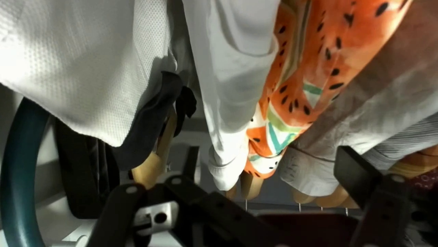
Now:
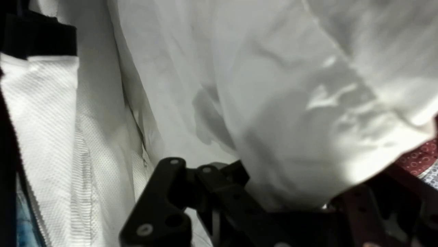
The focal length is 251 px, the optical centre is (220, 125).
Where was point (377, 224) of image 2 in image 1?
on the gripper
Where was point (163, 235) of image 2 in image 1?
on the gripper
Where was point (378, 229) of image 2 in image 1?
on the gripper
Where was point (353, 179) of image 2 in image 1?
moved
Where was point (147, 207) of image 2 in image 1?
on the gripper
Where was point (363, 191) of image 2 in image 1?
on the gripper
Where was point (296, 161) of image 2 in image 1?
moved
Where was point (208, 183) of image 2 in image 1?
on the gripper
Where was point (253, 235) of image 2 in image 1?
on the gripper
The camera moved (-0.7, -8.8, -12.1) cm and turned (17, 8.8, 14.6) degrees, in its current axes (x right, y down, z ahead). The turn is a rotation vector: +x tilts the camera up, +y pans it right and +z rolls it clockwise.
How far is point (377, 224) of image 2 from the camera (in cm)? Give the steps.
Match in image 1: it moves with the camera, so can't triangulate
Depth by eye ≈ 7.7 cm
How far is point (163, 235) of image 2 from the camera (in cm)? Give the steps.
Match in image 1: it moves with the camera, so can't triangulate
Depth by eye ≈ 8.5 cm
